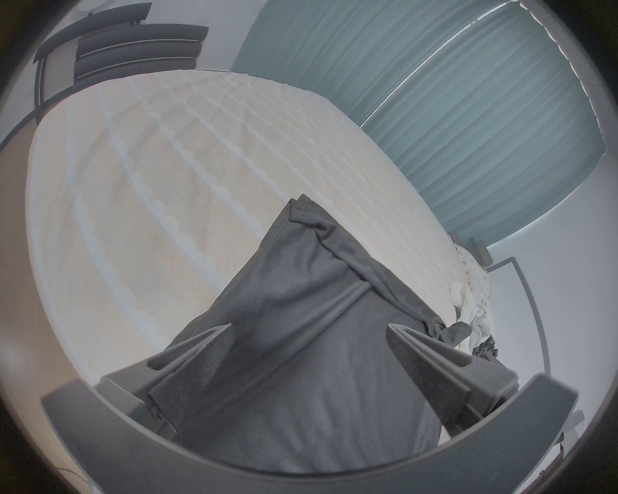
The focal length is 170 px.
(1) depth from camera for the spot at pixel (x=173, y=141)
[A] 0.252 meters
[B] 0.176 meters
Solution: [B] 0.176 meters
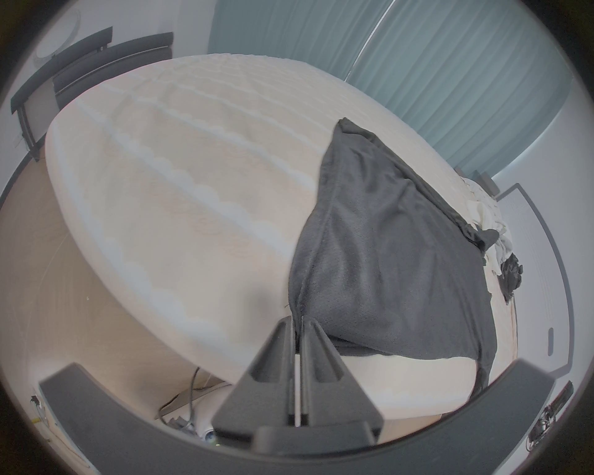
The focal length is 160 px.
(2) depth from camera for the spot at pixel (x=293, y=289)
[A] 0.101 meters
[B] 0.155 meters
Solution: [A] 0.101 meters
